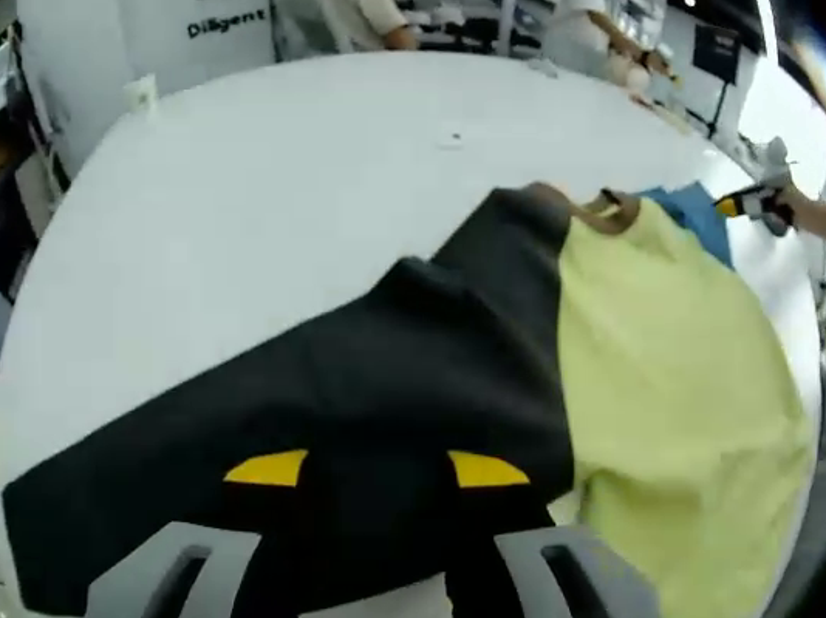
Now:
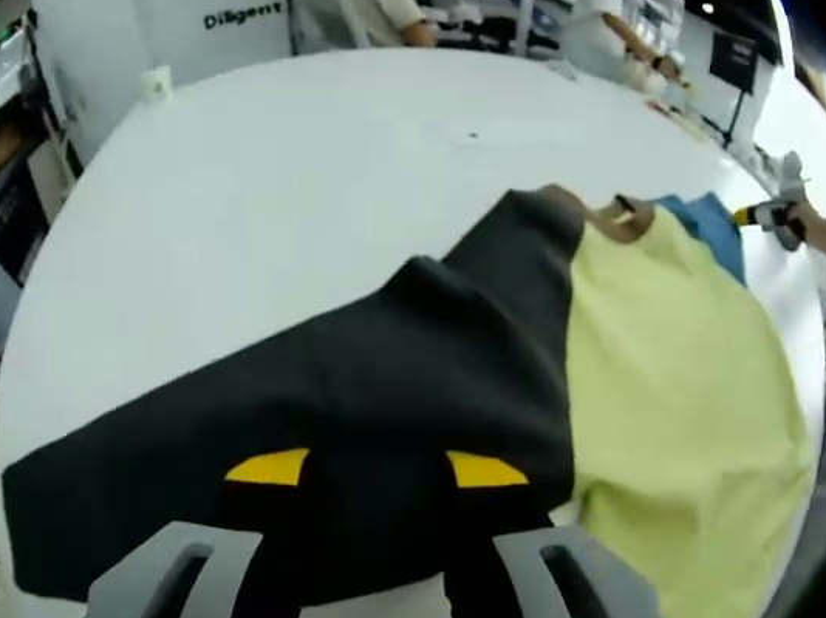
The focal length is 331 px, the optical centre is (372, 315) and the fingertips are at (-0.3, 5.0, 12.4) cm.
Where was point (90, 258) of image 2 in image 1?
[79, 265]
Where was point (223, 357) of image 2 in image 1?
[218, 364]
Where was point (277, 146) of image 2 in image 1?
[261, 153]
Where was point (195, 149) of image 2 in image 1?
[180, 155]
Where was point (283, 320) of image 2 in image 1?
[274, 326]
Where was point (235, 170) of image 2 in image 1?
[220, 178]
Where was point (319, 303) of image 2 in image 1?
[308, 308]
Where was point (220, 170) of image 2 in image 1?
[205, 178]
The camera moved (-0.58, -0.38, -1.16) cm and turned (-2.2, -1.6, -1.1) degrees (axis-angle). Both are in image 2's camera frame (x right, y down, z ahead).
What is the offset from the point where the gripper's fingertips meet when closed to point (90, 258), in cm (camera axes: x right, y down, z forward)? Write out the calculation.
Match in image 1: (79, 265)
Lens distortion: too large to triangulate
Depth by eye ≈ 14.1 cm
Right of the camera ≈ -16.8 cm
Down from the camera ≈ -3.4 cm
From the fingertips = (right, down, depth) − fingertips = (-16.8, -3.4, 14.1) − (-0.3, 5.0, 12.4) = (-16.5, -8.4, 1.7) cm
Is that point where the fingertips would close? no
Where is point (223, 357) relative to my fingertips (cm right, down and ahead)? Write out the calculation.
Match in image 1: (218, 364)
Lens distortion: too large to triangulate
Depth by eye ≈ 14.3 cm
Right of the camera ≈ -7.0 cm
Down from the camera ≈ 2.0 cm
From the fingertips = (right, down, depth) − fingertips = (-7.0, 2.0, 14.3) − (-0.3, 5.0, 12.4) = (-6.7, -3.0, 1.9) cm
Is that point where the fingertips would close? no
